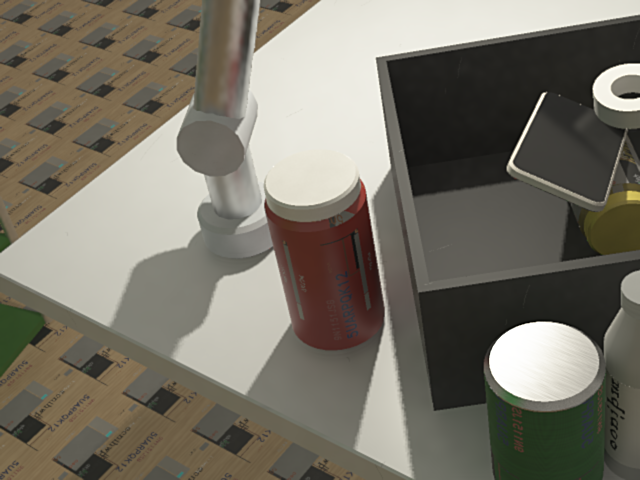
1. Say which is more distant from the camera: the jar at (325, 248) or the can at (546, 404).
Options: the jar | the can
the jar
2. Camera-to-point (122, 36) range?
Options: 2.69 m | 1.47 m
2.69 m
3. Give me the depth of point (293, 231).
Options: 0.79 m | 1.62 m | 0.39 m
0.79 m
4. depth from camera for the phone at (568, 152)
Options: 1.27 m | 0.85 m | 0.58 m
0.85 m
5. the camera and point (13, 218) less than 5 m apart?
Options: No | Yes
Yes
